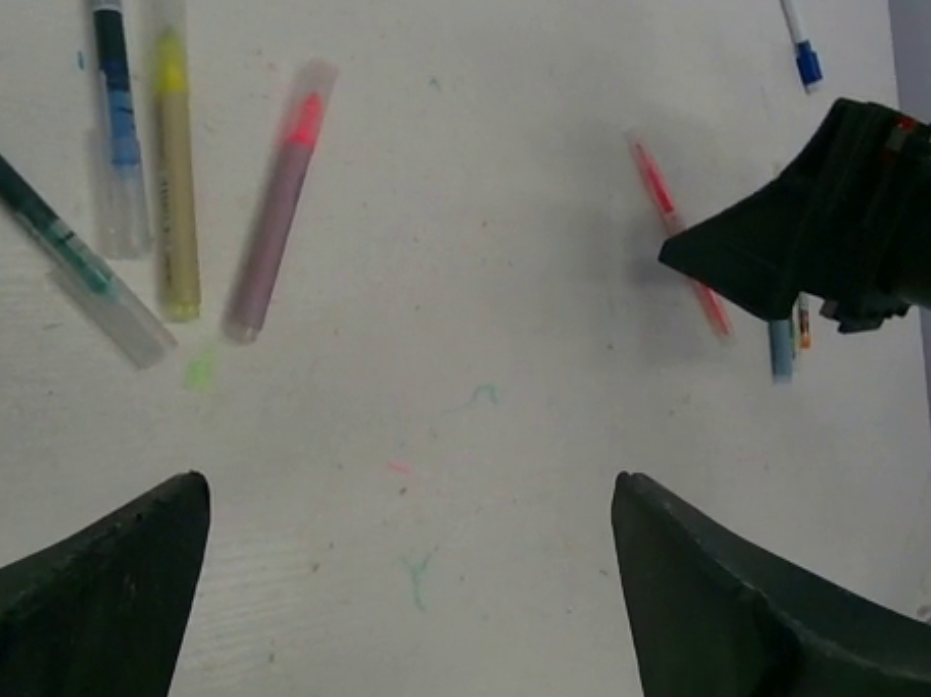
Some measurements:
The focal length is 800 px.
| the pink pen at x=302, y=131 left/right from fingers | Left 5.3 cm |
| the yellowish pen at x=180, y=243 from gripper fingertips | 16.9 cm |
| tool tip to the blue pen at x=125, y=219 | 17.6 cm |
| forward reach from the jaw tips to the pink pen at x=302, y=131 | 19.5 cm |
